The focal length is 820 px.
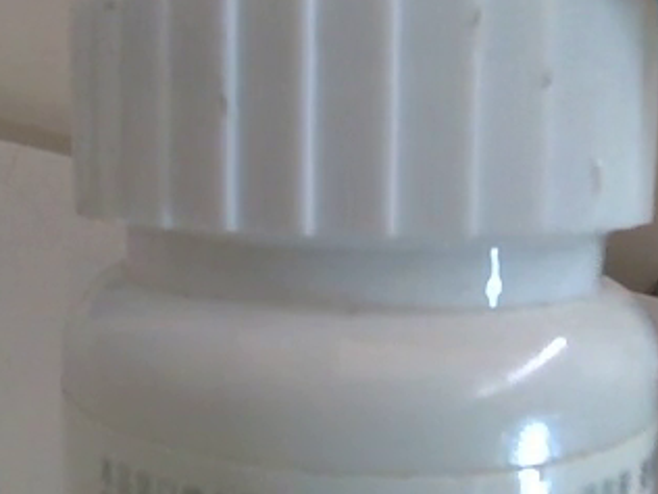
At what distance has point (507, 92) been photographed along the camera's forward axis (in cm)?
4.5

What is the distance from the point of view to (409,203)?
46 millimetres

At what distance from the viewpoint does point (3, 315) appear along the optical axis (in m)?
0.435

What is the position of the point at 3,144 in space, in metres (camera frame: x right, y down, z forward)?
(-0.245, -0.077, 0.613)

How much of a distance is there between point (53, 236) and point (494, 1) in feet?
1.662

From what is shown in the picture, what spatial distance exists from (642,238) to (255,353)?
0.666 m

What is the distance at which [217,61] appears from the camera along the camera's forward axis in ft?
0.149

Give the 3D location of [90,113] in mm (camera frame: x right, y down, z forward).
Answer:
(-16, -9, 55)

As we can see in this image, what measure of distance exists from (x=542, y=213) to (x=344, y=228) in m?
0.012

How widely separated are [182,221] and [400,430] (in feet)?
0.058

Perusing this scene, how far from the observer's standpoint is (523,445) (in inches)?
1.91

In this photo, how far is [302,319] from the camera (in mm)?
49

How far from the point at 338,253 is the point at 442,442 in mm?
12

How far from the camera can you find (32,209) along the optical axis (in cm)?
53.9

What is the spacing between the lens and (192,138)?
0.047 metres

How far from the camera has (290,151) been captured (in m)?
0.045

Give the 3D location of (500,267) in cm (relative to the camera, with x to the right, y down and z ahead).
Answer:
(1.0, 0.1, 4.9)
